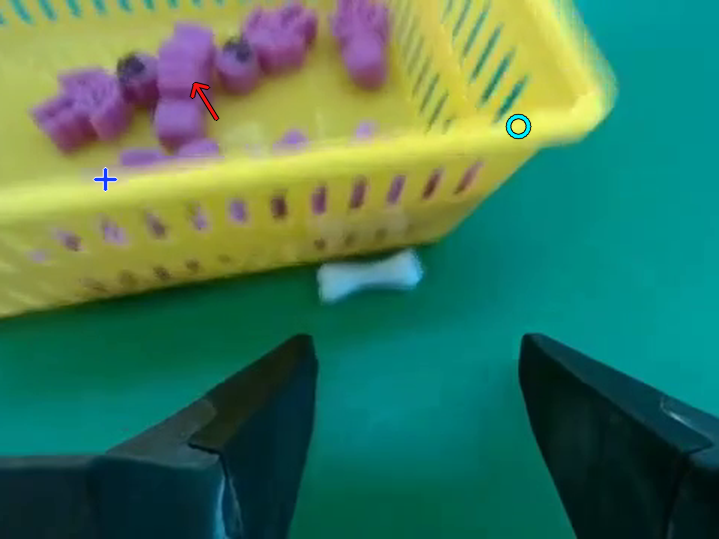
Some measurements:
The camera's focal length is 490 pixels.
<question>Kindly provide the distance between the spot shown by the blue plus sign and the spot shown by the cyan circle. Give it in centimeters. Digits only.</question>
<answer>6.8</answer>
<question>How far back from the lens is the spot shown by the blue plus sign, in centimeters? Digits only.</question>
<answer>7.5</answer>
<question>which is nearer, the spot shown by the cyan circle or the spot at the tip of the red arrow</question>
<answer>spot shown by the cyan circle</answer>
